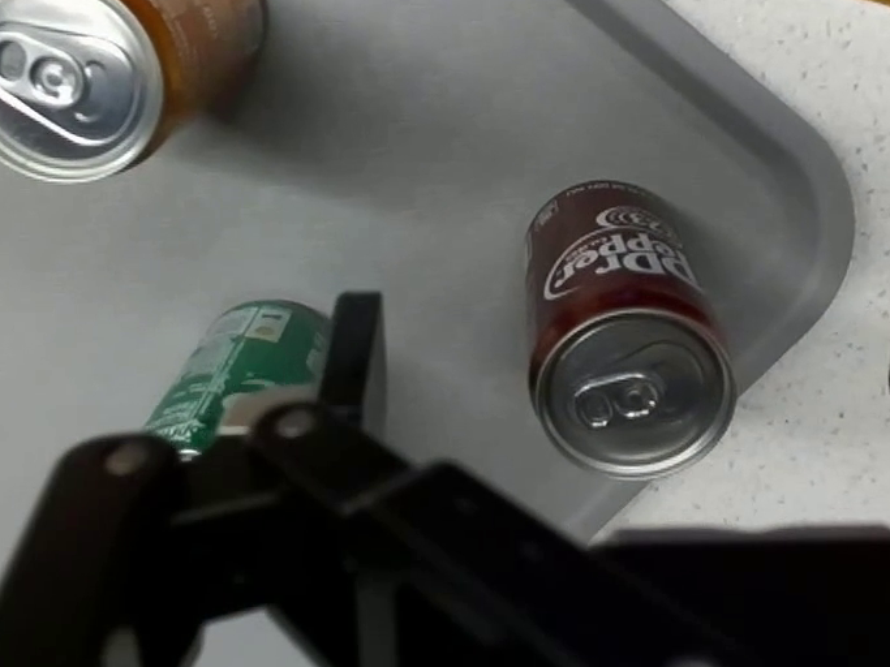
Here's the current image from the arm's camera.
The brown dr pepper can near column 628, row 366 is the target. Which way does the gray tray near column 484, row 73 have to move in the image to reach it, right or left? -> Right
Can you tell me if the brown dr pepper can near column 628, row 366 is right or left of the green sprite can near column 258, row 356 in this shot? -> Right
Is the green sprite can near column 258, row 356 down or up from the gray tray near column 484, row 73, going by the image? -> Down
